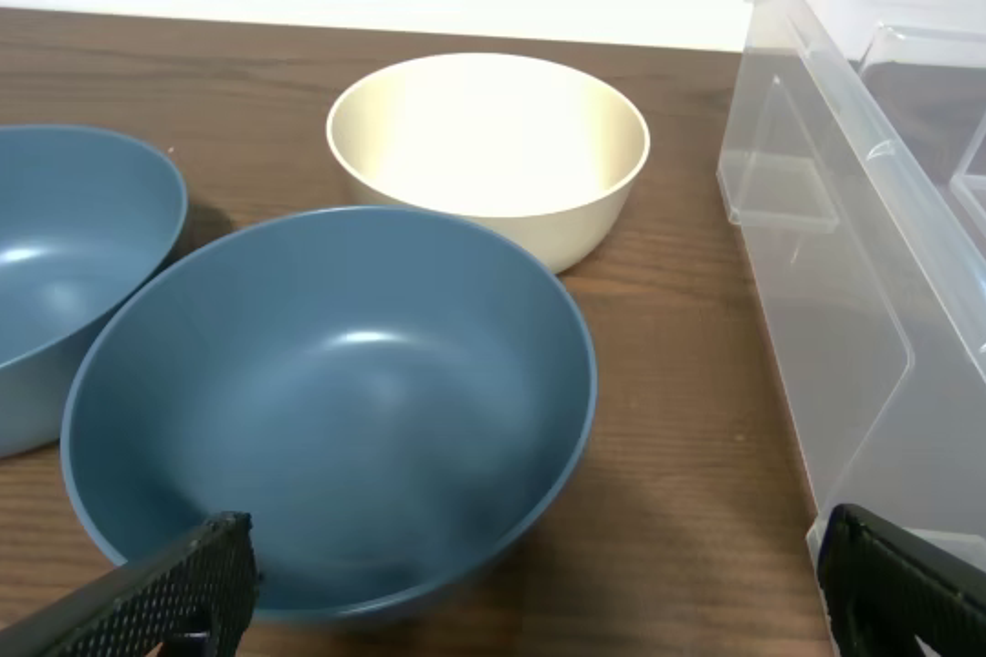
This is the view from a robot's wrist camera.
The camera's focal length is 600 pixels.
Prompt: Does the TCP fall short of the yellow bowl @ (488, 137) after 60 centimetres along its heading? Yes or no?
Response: No.

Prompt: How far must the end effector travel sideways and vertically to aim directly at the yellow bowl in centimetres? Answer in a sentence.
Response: To aim the arm at the yellow bowl, jog it 2.3 centimetres to the left and 1.4 centimetres up.

